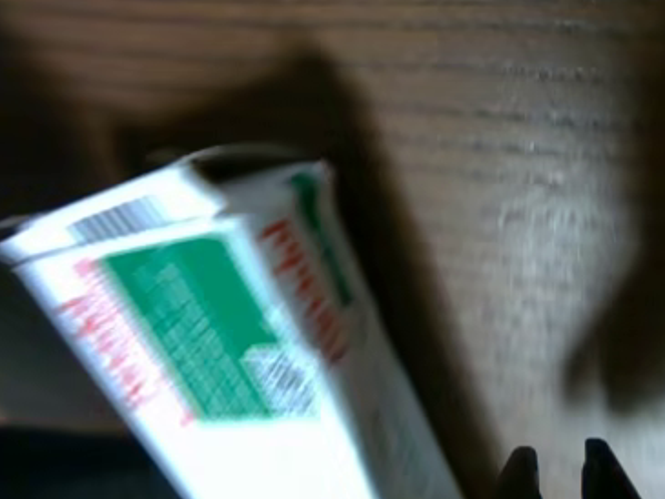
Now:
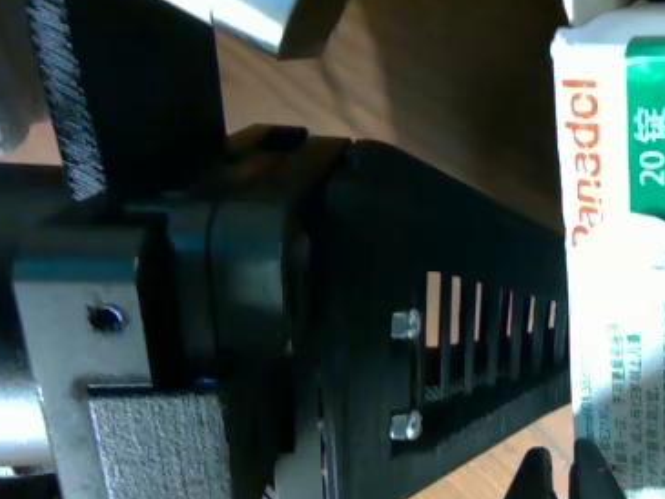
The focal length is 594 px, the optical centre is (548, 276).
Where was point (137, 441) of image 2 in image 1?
out of view
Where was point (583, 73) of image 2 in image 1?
moved
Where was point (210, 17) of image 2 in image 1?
out of view
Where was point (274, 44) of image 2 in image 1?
moved
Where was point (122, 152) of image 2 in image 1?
out of view
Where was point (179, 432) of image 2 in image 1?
out of view
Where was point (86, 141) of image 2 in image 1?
out of view
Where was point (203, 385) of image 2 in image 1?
out of view
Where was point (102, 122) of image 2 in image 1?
out of view
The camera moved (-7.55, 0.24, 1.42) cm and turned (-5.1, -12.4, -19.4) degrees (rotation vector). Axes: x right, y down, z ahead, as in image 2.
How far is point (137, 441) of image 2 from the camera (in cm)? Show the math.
Same point in image 1: out of view, so can't triangulate
Depth: about 7.3 cm
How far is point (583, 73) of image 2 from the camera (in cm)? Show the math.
Same point in image 1: it moved, so can't triangulate
Depth: about 7.7 cm
